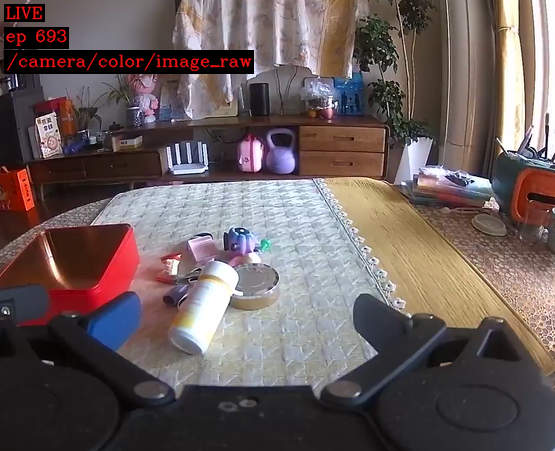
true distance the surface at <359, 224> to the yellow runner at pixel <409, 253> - 127 millimeters
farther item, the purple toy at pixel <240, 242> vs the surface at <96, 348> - the purple toy at pixel <240, 242>
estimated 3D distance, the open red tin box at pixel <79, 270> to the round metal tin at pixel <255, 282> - 292 millimeters
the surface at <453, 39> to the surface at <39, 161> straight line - 2833 millimeters
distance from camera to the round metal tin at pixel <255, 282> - 410 millimeters
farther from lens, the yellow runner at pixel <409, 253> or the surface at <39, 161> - the surface at <39, 161>
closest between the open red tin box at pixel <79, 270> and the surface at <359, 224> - the open red tin box at pixel <79, 270>
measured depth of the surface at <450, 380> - 57 millimeters
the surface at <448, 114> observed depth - 1686 millimeters
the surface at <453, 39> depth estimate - 1459 millimeters
